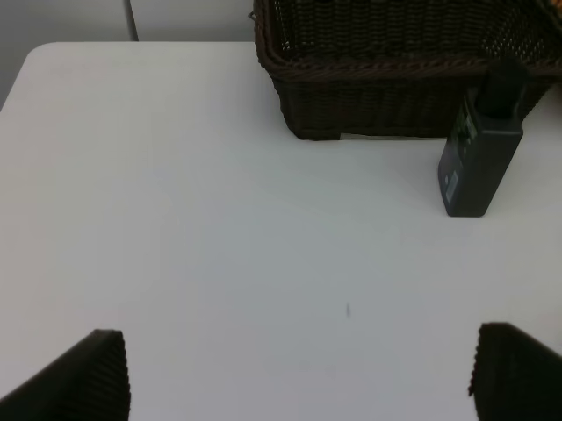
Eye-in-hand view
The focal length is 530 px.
Operator: In this wrist-cam shot, is the brown basket at pixel <371, 67> right of the fingers? (Y/N)
Robot: Y.
Operator: Robot self-check: advance 20 cm in gripper direction; still short of the brown basket at pixel <371, 67>? (Y/N)
Robot: Y.
